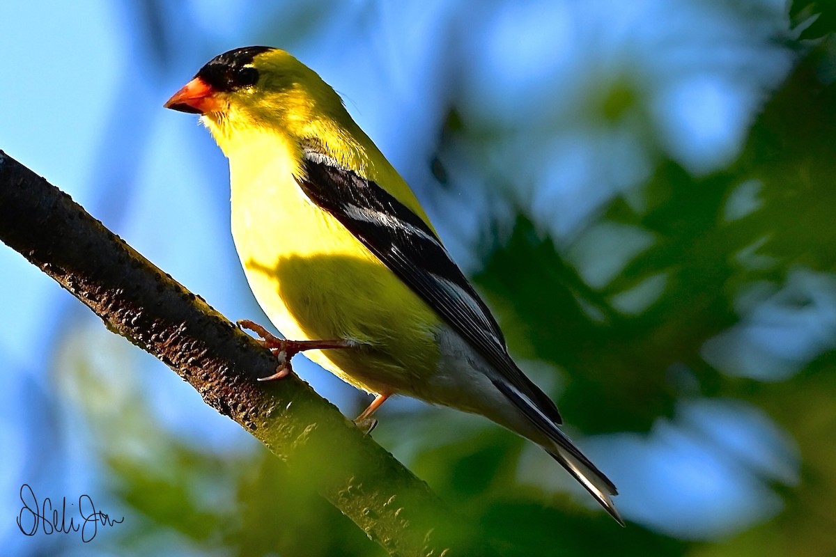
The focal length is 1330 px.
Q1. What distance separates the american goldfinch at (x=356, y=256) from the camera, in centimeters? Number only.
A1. 27.3

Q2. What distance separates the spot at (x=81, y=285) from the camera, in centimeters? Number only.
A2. 21.0

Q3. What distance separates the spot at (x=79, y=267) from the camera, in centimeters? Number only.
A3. 20.9

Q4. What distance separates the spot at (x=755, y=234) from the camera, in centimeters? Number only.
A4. 14.6

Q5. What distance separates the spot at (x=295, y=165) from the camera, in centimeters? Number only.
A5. 28.3

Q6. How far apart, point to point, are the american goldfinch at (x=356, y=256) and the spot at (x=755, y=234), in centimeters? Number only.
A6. 13.6

